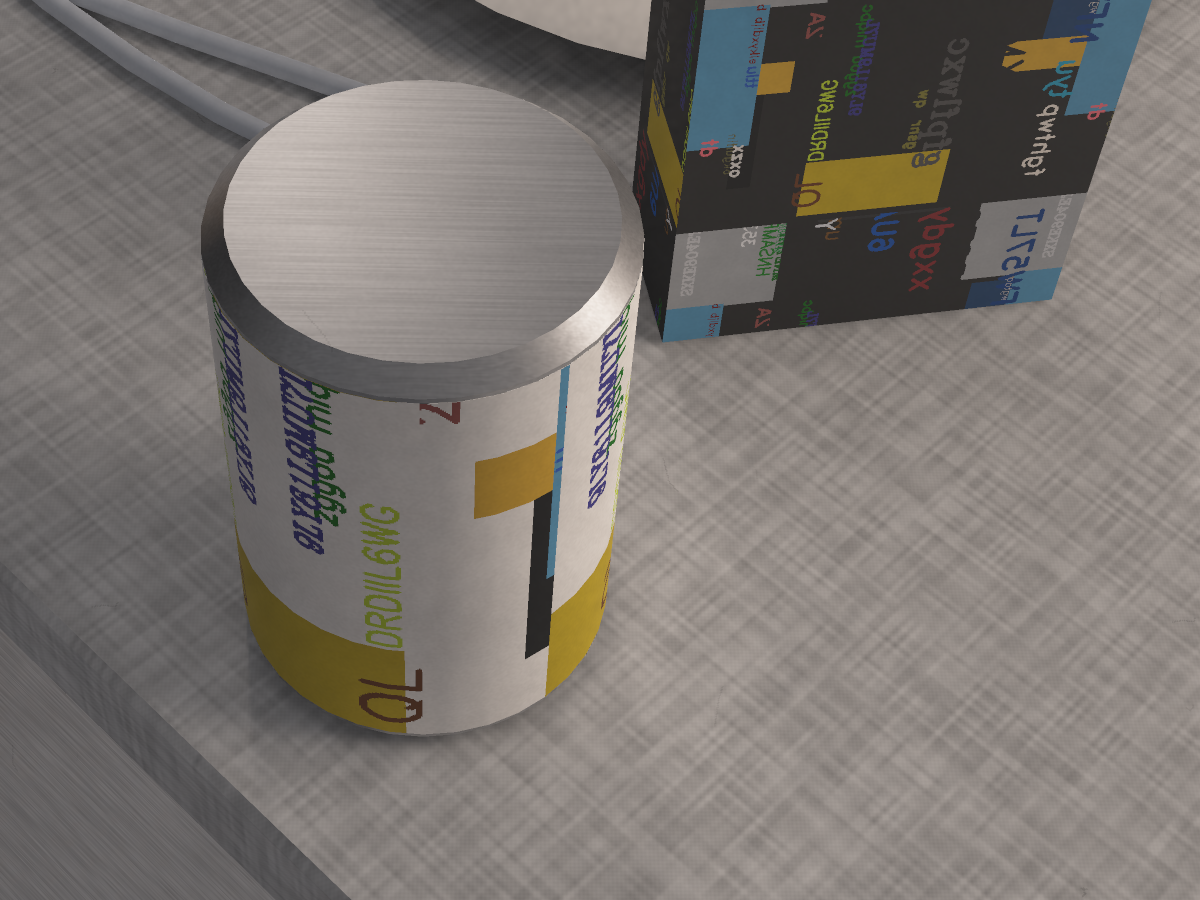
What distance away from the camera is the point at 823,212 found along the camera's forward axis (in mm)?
456

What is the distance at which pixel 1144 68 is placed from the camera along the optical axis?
55.2cm

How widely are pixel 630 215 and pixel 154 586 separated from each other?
0.463ft

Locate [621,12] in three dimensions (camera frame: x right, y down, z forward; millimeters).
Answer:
(5, -111, 534)

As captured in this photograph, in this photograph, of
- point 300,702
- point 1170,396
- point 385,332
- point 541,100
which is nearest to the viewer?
point 385,332

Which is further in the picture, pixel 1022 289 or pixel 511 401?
pixel 1022 289

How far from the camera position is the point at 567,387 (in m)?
0.34

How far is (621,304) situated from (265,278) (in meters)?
0.06

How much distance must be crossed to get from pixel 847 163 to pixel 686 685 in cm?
11.6

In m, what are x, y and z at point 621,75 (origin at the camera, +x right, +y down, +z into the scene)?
(0.006, -0.096, 0.538)

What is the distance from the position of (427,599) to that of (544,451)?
0.04 metres

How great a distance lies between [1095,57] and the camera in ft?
1.43

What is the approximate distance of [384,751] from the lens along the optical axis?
410mm

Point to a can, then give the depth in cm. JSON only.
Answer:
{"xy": [423, 396], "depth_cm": 32.8}

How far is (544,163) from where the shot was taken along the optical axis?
1.173 ft

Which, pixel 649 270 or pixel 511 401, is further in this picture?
pixel 649 270

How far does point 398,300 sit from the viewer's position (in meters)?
0.34

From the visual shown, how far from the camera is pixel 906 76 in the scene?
429 mm
